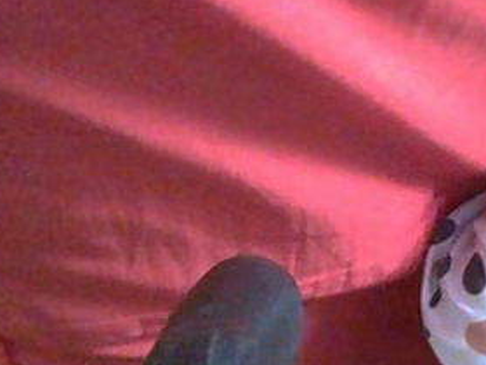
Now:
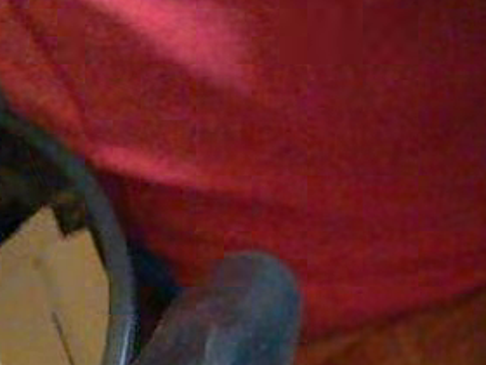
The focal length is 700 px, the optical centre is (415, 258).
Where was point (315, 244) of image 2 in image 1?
out of view
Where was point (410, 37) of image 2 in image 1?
out of view
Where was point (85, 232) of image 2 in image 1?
out of view
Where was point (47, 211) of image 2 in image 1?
out of view
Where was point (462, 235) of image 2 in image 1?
out of view
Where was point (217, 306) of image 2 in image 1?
on the gripper
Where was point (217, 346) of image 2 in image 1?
on the gripper
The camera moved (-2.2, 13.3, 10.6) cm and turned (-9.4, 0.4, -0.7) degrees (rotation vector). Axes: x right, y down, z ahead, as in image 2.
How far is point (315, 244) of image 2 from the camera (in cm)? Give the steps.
Match in image 1: out of view, so can't triangulate
Depth ~ 49.0 cm
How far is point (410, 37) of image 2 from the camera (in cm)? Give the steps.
Match in image 1: out of view, so can't triangulate
Depth ~ 37.9 cm
